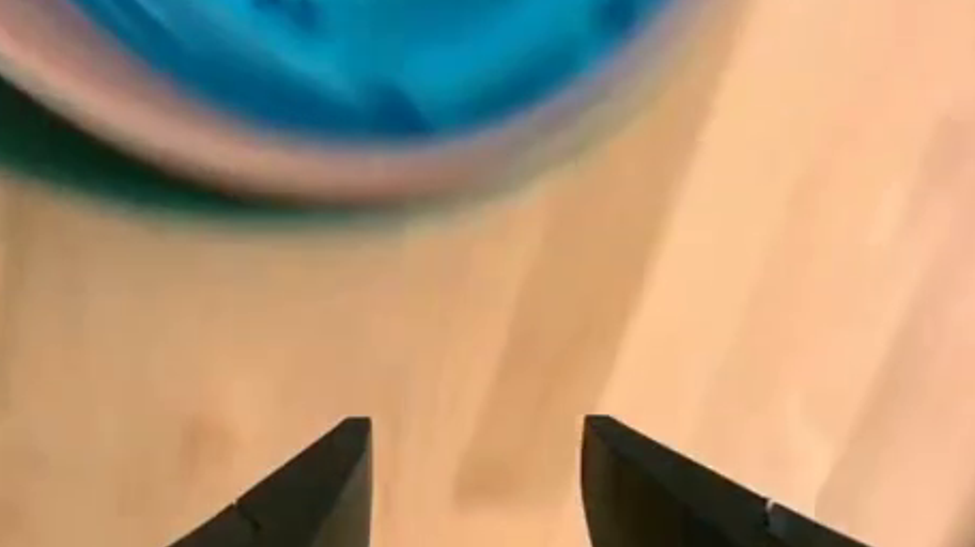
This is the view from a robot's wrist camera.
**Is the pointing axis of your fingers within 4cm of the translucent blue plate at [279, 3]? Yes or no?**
no

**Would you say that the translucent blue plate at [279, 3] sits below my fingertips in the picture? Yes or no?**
no

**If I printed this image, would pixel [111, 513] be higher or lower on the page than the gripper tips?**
lower

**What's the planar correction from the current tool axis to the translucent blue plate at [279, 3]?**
left: 40mm and up: 69mm

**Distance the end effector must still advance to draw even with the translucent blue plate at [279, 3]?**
75mm

